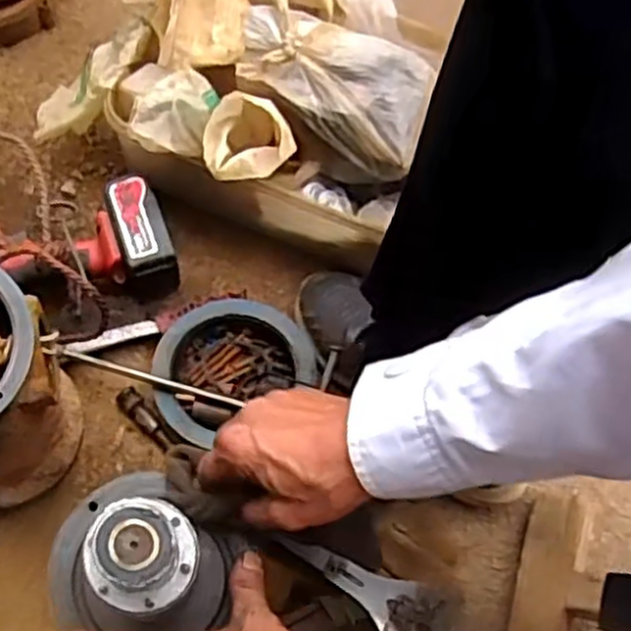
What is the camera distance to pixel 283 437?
0.428 metres

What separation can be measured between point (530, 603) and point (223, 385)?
32.8 cm

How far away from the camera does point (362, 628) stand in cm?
62.2

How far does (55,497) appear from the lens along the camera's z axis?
2.172 feet

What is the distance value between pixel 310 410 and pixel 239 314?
0.289 m

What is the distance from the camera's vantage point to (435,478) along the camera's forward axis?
40.1 cm

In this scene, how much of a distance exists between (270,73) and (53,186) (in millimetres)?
268

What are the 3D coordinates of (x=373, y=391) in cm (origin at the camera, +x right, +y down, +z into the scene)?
(3.1, 4.4, 43.2)

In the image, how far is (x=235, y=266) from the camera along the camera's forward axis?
0.773 m

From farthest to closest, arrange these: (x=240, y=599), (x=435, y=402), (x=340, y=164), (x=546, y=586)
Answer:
1. (x=340, y=164)
2. (x=546, y=586)
3. (x=240, y=599)
4. (x=435, y=402)

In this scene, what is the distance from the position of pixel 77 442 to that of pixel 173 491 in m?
0.196

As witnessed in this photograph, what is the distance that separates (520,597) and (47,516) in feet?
1.402

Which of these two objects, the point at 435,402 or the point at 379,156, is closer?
the point at 435,402

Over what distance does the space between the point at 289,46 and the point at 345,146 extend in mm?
97

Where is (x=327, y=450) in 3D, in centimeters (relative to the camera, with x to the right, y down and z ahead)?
(0.6, 7.6, 42.3)

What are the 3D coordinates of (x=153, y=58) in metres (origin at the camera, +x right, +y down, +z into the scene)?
(-0.158, -0.243, 0.750)

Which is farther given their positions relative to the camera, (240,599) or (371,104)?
(371,104)

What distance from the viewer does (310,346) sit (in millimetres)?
707

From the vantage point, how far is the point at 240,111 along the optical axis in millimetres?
685

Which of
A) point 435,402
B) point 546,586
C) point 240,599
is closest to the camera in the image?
point 435,402

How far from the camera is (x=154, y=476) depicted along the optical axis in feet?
1.647

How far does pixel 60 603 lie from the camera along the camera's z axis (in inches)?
17.82

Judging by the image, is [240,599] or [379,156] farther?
[379,156]
